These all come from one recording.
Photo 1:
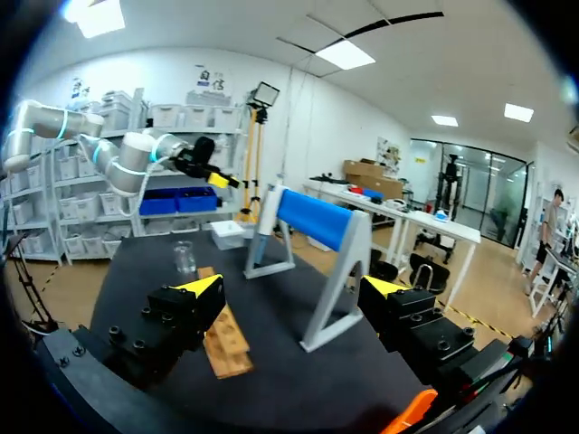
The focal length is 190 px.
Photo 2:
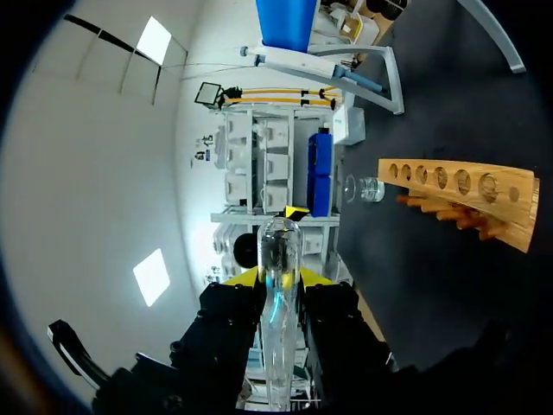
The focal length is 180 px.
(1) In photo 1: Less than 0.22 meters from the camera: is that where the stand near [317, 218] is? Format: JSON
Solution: {"value": false}
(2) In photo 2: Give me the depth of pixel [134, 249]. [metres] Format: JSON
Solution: {"value_m": 1.54}
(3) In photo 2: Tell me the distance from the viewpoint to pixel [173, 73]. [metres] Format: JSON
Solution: {"value_m": 1.83}
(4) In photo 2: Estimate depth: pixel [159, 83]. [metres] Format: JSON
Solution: {"value_m": 1.62}
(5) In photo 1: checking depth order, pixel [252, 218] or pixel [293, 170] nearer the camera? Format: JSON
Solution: {"value": "pixel [252, 218]"}
